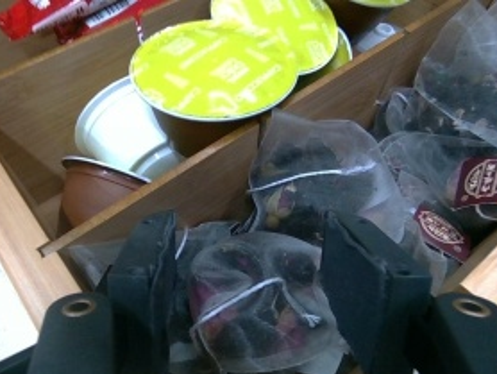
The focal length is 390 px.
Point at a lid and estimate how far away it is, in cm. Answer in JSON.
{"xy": [211, 67], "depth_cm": 11.9}
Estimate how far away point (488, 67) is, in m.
0.125
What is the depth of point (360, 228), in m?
0.081
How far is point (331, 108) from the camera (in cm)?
14.0
